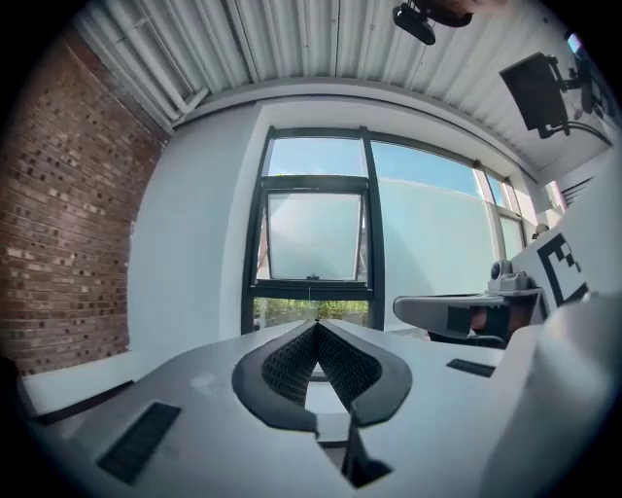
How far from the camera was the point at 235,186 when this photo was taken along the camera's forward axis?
815 millimetres

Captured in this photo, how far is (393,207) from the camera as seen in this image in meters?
1.116

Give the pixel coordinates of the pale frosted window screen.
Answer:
(316,234)

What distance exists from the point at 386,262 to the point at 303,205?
2.681 feet

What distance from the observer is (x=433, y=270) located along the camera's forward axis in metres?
1.032

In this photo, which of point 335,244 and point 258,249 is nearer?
point 258,249

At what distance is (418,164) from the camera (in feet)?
3.909

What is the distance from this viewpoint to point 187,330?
66.0cm

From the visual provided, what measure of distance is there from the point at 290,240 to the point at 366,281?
28.73 inches

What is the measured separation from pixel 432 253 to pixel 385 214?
546mm

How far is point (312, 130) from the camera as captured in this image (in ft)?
4.135

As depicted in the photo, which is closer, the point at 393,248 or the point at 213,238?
the point at 213,238

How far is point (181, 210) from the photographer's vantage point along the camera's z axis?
2.671 feet

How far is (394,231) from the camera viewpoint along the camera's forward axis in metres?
1.085

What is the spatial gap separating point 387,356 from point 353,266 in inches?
51.30

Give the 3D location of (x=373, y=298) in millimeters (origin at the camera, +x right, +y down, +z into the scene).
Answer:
(410, 339, 924)

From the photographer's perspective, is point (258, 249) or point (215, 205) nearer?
point (215, 205)

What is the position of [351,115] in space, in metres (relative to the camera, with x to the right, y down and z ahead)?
(0.355, -1.236, 1.063)
